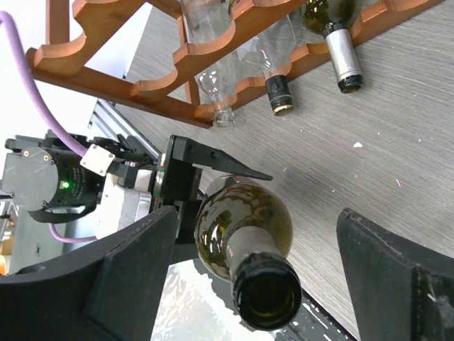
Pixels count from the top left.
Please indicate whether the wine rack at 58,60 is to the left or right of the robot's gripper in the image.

left

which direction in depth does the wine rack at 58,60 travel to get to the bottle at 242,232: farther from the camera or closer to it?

closer

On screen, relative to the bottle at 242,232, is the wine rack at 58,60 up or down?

up

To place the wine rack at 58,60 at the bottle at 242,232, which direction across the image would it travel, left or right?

right

